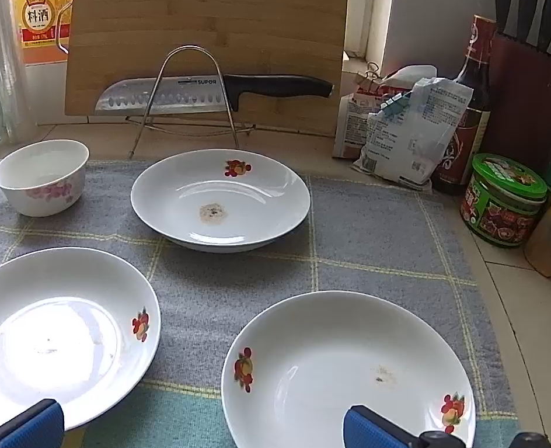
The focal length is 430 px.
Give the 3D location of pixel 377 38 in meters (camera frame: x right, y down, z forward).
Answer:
(0.161, -0.285, 0.610)

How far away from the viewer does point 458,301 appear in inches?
15.48

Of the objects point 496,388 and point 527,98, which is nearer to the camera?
point 496,388

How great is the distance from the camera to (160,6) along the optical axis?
0.49 metres

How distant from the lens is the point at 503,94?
493 millimetres

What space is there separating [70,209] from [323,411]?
1.109 ft

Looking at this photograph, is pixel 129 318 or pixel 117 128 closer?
pixel 129 318

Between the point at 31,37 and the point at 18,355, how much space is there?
50.3 centimetres

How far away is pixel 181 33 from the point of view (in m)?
0.50

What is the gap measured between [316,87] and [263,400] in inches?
14.36

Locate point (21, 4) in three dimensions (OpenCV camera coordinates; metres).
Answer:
(-0.354, -0.353, 0.513)

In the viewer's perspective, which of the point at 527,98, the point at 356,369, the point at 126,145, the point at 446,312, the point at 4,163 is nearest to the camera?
the point at 356,369

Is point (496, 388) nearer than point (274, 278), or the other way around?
point (496, 388)

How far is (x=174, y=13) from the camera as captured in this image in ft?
1.63

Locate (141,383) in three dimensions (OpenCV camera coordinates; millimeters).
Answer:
(-95, 113, 286)

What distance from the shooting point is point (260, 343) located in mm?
303

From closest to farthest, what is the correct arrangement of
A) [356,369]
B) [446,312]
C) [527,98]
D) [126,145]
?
1. [356,369]
2. [446,312]
3. [527,98]
4. [126,145]

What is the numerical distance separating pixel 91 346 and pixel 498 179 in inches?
17.80

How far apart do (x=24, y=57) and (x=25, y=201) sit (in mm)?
323

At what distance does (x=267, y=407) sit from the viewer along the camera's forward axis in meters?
0.28

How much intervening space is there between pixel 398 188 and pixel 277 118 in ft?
0.58

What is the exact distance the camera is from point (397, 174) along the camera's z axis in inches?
21.38

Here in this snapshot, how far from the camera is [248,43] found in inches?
20.01
